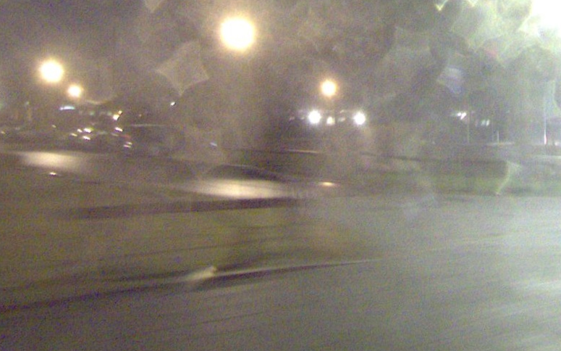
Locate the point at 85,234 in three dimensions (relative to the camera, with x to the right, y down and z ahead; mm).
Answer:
(-2206, 632, 8423)

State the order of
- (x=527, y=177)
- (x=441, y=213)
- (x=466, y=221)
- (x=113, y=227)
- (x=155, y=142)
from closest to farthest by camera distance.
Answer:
(x=113, y=227), (x=466, y=221), (x=441, y=213), (x=527, y=177), (x=155, y=142)

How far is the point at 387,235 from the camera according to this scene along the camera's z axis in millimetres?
9097

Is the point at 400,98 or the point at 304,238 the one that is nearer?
the point at 304,238

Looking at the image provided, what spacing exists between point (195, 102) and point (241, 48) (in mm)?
5353

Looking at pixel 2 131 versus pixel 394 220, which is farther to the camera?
pixel 2 131

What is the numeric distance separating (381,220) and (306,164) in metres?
12.6

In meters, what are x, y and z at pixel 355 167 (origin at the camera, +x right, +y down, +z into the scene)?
(2.35, -0.23, 22.16)

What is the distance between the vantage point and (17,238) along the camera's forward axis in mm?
8032

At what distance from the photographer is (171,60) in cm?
5138

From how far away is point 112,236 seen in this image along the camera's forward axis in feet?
26.9

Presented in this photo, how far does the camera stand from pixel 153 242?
7.95 m

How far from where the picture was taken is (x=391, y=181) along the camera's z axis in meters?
17.9

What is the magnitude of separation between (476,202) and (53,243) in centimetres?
794

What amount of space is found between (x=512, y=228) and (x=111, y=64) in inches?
2368

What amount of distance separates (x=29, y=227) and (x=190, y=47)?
4254 cm

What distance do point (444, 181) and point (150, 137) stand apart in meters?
19.6

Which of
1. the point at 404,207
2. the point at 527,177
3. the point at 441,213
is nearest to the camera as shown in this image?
the point at 441,213

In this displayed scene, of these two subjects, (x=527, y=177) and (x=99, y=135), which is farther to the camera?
(x=99, y=135)

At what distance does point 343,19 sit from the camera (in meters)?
41.6

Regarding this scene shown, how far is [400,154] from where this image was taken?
2045 centimetres

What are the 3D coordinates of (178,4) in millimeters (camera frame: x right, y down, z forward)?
(-6577, -10676, 46727)

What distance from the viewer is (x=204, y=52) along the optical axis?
158ft
